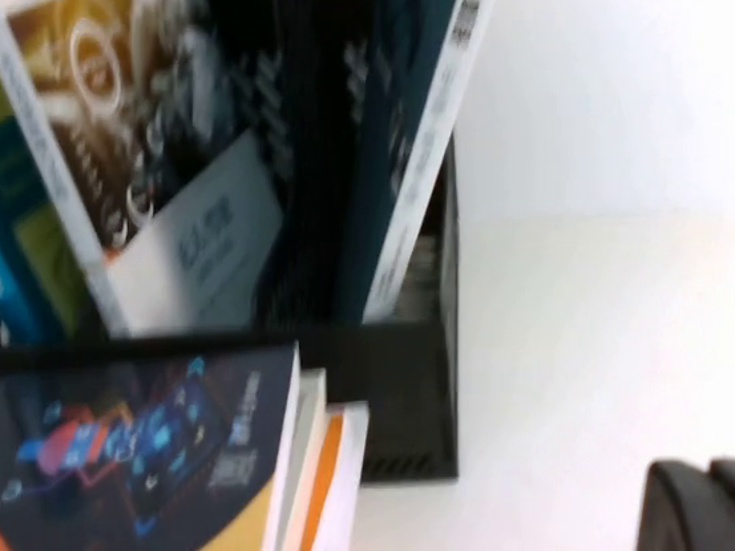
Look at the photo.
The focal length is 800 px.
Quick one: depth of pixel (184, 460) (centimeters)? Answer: 27.2 cm
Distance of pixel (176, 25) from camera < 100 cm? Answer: yes
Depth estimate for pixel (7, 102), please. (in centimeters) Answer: 38.7 cm
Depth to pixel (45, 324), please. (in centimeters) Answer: 40.8 cm
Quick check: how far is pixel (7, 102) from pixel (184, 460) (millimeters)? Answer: 213 mm
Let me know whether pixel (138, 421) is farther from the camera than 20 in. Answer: no
